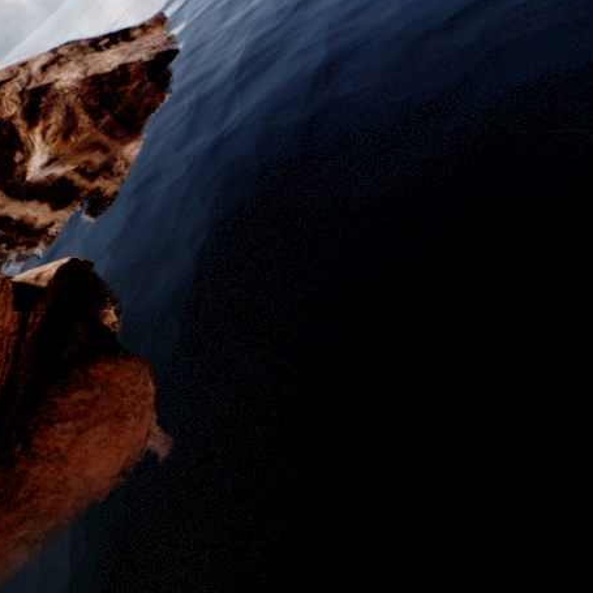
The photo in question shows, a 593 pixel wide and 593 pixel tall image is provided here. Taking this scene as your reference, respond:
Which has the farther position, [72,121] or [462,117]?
[72,121]

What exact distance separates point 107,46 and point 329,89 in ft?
128

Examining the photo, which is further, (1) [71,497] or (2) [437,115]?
(2) [437,115]

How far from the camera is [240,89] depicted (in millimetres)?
27167

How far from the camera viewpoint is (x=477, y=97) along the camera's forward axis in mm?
15175

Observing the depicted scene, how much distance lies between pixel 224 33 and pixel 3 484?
37.5m

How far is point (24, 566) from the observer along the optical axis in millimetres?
13654

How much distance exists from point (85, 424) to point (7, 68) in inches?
1732

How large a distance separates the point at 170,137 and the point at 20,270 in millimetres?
14485

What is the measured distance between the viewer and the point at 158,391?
15057mm

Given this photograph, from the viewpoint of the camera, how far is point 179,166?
25.2 m

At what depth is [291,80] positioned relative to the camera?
940 inches

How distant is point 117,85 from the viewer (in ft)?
129

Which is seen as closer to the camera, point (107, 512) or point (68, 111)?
point (107, 512)

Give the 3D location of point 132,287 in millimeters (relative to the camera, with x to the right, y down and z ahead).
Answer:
(-8065, -482, 19987)

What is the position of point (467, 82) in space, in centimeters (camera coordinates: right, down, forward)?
(646, -818, 1591)

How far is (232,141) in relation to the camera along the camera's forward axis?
76.5ft

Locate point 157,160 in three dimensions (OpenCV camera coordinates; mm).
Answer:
(-9540, -9267, 27566)

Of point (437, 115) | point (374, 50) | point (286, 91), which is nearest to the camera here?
point (437, 115)

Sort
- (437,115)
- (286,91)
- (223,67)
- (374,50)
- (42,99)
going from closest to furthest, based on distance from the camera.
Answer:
(437,115)
(374,50)
(286,91)
(223,67)
(42,99)

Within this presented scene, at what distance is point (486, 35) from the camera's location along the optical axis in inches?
666

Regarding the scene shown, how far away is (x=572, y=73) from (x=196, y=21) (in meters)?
44.1

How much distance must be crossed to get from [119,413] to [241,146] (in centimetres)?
1480
